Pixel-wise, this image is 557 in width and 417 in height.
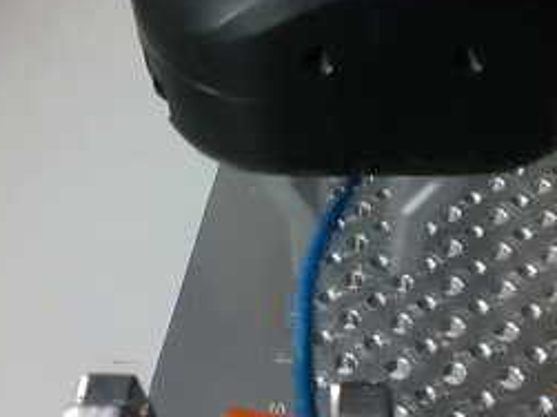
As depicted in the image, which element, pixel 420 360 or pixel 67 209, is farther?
pixel 67 209

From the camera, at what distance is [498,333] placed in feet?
0.839

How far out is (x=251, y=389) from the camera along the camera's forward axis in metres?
0.250

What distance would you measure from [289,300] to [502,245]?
0.094 meters

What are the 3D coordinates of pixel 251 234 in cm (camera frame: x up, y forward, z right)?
(-1.1, 30.1, -1.2)

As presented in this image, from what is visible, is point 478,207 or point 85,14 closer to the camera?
point 478,207

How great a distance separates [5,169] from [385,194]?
0.667ft

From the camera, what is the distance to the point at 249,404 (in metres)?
0.245

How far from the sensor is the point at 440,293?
0.269m

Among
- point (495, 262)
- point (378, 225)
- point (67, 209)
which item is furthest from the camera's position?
point (67, 209)

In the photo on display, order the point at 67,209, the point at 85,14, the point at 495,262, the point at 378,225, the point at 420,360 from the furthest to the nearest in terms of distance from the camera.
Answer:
the point at 85,14 → the point at 67,209 → the point at 378,225 → the point at 495,262 → the point at 420,360

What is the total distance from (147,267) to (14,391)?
74 millimetres

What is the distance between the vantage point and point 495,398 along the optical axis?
237mm

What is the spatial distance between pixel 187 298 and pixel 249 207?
0.055 meters

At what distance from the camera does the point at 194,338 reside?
0.877 ft

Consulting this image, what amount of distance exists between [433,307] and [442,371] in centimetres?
2.9

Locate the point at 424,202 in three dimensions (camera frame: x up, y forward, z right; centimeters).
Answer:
(0.3, 30.4, 6.7)

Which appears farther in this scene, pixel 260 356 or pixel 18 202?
pixel 18 202

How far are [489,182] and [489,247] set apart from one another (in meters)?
0.039

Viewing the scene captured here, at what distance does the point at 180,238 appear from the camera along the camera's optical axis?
317 millimetres

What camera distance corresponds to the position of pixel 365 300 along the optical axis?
27.1 centimetres

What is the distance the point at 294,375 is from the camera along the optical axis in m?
0.251

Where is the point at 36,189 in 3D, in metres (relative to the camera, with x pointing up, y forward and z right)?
(0.010, 0.353, -0.124)
